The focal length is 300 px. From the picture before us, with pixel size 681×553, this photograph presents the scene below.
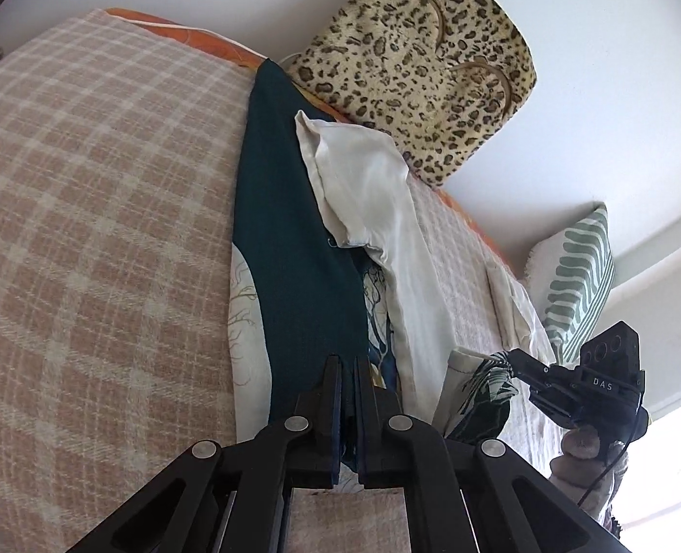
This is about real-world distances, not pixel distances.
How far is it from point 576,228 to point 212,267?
3.345ft

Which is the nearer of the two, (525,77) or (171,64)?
(171,64)

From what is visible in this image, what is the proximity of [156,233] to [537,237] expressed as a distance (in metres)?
1.023

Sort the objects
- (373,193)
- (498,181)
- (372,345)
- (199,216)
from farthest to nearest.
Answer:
(498,181), (373,193), (372,345), (199,216)

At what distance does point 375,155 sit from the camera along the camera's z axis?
0.363 metres

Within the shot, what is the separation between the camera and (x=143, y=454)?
3.80 inches

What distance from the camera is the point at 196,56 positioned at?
0.258 metres

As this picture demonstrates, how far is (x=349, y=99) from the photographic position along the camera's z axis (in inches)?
16.02

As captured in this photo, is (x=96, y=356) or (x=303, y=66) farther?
(x=303, y=66)

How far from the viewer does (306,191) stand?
246mm

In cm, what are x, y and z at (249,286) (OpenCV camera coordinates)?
(-5.3, 0.6, 16.7)

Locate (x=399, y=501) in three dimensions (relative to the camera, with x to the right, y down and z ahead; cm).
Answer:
(4.3, 16.7, 17.2)

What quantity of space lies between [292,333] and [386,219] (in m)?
0.179

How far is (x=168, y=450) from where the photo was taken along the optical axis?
0.347ft

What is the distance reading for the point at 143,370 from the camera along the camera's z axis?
11.7 cm

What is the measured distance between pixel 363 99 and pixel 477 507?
0.497m

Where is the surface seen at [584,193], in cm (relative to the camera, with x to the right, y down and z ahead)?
(75.2, -26.5, 66.7)

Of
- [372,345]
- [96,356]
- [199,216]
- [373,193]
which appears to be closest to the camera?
[96,356]

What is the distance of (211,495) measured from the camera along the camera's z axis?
5.0 cm

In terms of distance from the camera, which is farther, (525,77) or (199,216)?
(525,77)

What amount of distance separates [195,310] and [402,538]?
0.711ft

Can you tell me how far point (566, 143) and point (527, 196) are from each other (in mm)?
202

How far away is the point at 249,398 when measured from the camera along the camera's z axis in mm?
138
